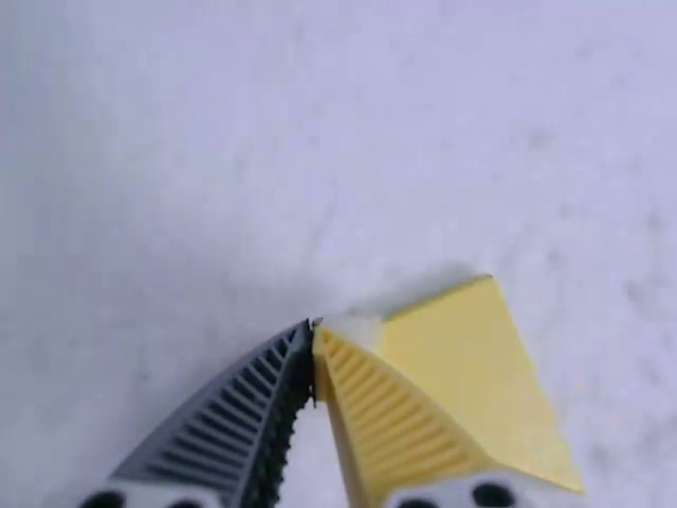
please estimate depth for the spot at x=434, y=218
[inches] 5.6
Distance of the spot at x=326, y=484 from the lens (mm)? 136
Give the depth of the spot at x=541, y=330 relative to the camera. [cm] 14.2
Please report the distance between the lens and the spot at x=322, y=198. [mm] 141
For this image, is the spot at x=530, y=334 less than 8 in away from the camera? yes
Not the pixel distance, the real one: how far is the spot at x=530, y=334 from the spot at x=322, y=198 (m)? 0.074
